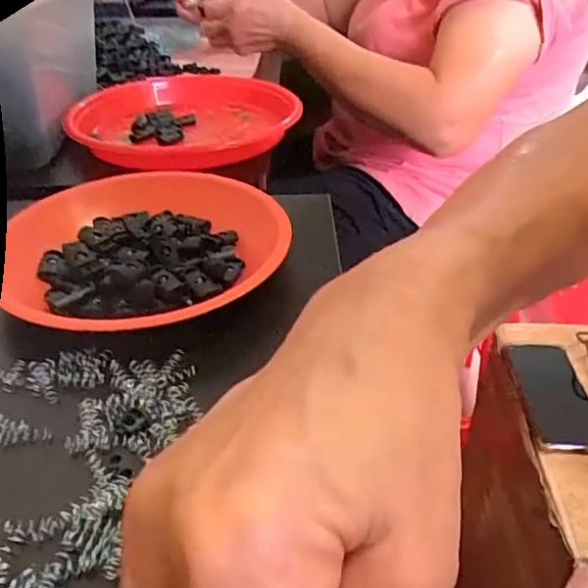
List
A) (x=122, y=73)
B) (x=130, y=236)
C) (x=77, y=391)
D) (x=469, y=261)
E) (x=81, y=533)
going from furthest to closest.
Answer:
(x=122, y=73) > (x=130, y=236) > (x=77, y=391) > (x=81, y=533) > (x=469, y=261)

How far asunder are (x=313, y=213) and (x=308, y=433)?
1.224 ft

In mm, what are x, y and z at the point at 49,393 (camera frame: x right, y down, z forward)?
(-128, 52, 301)

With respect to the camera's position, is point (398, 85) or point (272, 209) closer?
point (272, 209)

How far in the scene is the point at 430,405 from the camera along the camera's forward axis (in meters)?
0.136

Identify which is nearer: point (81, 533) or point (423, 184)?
point (81, 533)

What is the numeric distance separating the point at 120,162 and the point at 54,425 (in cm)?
34.5

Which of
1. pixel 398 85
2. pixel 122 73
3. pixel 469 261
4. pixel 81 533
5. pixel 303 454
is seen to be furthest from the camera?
pixel 122 73

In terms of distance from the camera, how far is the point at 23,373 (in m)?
0.310

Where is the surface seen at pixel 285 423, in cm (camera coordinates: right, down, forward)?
(-0.2, 2.8, 12.5)

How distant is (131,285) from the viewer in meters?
0.348

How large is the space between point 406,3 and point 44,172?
541mm

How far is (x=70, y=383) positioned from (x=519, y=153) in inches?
9.68

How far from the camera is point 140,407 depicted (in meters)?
0.286

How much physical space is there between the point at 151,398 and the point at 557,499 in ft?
1.423

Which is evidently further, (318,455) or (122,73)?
(122,73)

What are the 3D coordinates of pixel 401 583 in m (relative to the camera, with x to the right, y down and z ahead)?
(0.021, 0.058, 0.115)

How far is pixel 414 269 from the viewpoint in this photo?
6.40 inches

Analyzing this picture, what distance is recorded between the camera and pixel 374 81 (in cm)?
68.4

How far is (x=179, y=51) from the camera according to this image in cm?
97.1

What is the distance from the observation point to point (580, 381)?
0.685 meters

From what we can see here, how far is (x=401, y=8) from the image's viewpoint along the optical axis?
804mm
